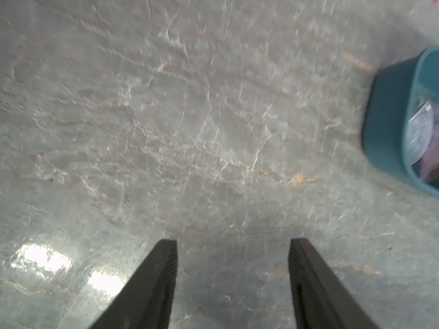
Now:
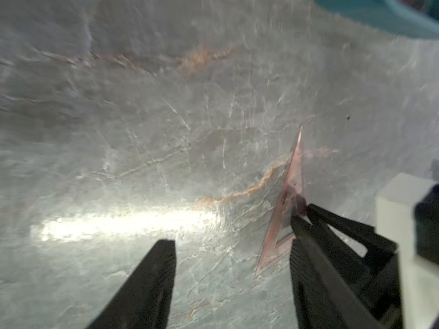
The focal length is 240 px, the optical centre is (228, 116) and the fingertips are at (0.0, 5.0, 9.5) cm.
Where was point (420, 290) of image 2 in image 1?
out of view
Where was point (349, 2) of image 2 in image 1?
[390, 171]
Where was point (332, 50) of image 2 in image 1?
[379, 194]
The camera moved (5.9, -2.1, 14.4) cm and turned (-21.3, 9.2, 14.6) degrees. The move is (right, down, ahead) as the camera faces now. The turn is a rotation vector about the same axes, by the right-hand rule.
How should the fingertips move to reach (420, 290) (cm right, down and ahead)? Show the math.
Match in image 1: out of view, so can't triangulate
Depth by eye ≈ 13.3 cm
Right of the camera ≈ 10.7 cm
Down from the camera ≈ 9.1 cm
From the fingertips = (right, down, depth) - fingertips = (10.7, 9.1, 13.3) - (0.0, 5.0, 9.5) = (10.7, 4.1, 3.8) cm
Between the fingers? no
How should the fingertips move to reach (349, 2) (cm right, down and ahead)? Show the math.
Match in image 1: (390, 171)
Lens distortion: small, but non-square pixels can throw off triangulation
Depth by eye ≈ 17.4 cm
Right of the camera ≈ 8.8 cm
Down from the camera ≈ -7.7 cm
From the fingertips = (right, down, depth) - fingertips = (8.8, -7.7, 17.4) - (0.0, 5.0, 9.5) = (8.8, -12.7, 7.9) cm
Between the fingers? no
